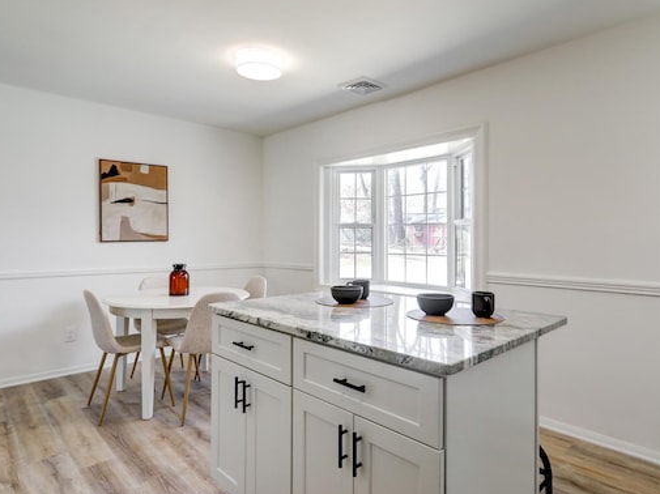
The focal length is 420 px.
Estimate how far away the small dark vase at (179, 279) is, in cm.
321.3
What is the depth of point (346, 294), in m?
1.891
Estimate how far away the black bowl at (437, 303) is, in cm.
158.9
